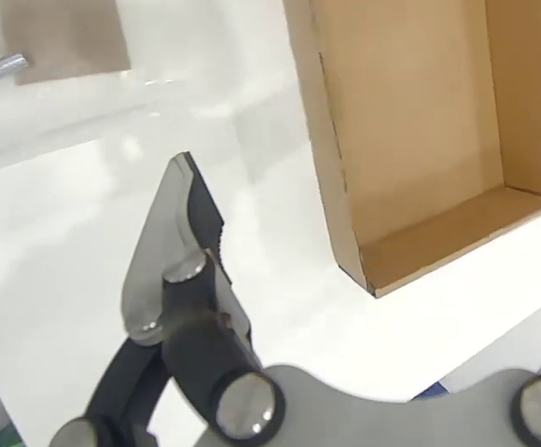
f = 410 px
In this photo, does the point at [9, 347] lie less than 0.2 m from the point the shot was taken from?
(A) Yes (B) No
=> B
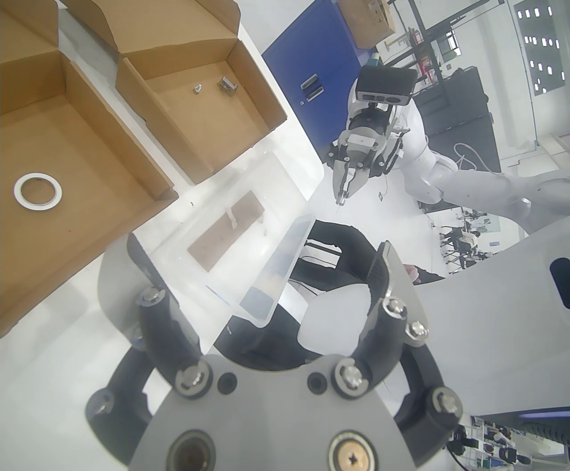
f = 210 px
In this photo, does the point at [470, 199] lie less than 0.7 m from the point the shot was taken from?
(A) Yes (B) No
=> A
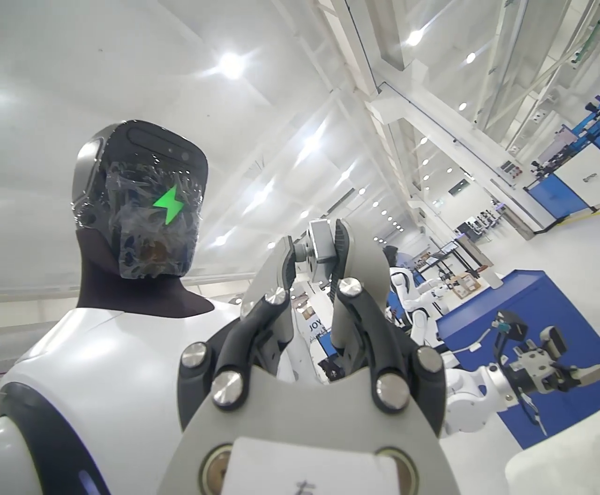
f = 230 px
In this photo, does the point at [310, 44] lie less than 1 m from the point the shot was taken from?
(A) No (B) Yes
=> A
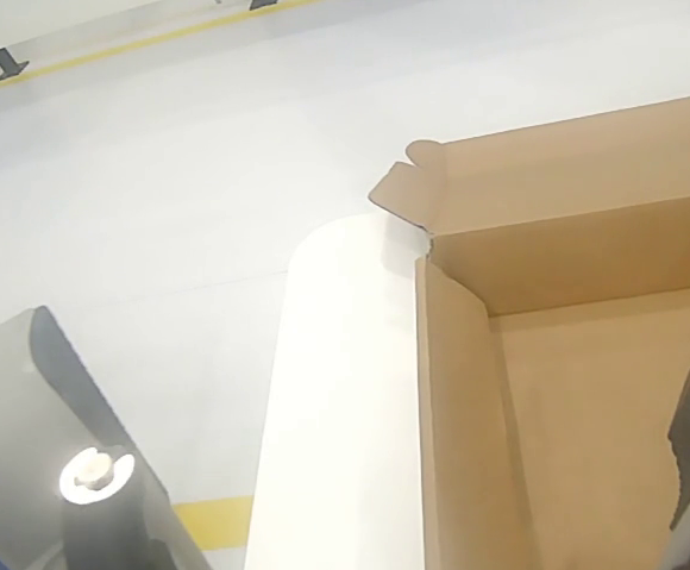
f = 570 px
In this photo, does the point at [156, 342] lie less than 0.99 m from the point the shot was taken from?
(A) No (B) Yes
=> A
